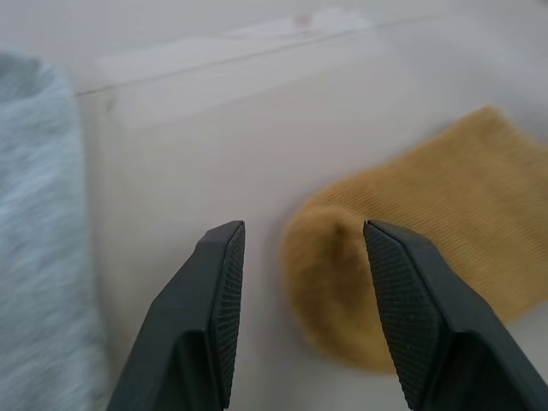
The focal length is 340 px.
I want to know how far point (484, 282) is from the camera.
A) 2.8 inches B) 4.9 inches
B)
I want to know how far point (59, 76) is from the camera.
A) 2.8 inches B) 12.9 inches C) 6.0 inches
C)
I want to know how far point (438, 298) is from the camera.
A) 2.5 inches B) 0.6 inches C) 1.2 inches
A)
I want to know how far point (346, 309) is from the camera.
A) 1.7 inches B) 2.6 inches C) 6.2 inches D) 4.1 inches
D)
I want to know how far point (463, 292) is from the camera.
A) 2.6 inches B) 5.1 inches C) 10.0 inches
A)
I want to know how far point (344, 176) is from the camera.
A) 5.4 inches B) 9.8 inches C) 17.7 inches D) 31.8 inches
A)
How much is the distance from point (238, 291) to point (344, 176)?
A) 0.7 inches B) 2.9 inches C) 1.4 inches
B)
